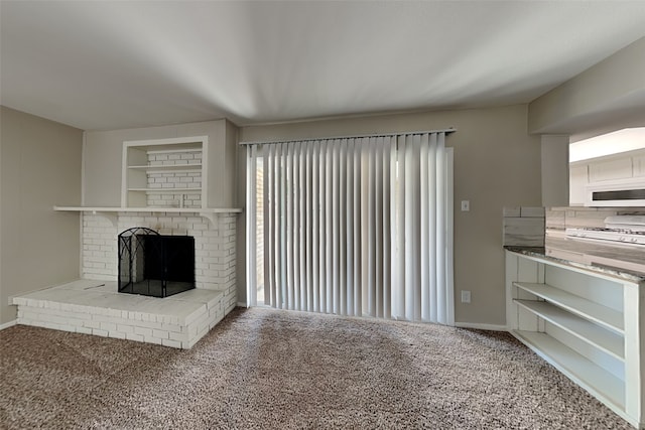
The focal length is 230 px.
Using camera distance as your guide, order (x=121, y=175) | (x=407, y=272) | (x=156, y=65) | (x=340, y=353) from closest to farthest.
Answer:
1. (x=156, y=65)
2. (x=340, y=353)
3. (x=407, y=272)
4. (x=121, y=175)

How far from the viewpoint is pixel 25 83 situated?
1.88m

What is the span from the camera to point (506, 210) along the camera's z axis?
7.51ft

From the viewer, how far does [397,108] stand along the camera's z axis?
2.33 m

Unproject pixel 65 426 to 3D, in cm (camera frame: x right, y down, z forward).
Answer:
(-145, 120, 129)

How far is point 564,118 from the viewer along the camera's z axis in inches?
73.3

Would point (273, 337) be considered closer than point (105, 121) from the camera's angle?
Yes

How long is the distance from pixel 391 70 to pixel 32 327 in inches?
166

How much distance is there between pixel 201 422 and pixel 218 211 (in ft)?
5.77

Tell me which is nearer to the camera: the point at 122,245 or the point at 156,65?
the point at 156,65

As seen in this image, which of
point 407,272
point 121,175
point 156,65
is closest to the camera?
point 156,65

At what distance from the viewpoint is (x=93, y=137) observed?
3.00 m

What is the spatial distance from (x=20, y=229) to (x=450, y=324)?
4672 millimetres

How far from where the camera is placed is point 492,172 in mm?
2316

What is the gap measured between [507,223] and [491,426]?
1.73 m

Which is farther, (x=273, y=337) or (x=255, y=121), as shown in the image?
(x=255, y=121)

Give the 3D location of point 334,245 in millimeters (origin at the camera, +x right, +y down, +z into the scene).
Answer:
(128, 335, 2541)

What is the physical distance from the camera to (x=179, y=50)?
4.82ft

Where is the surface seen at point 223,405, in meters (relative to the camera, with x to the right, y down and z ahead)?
(-0.63, 1.20, 1.45)

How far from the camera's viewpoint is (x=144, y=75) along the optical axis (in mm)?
1740

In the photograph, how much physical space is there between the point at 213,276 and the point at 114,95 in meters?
1.99

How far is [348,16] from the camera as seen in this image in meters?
1.22

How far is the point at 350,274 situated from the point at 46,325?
3.19 metres
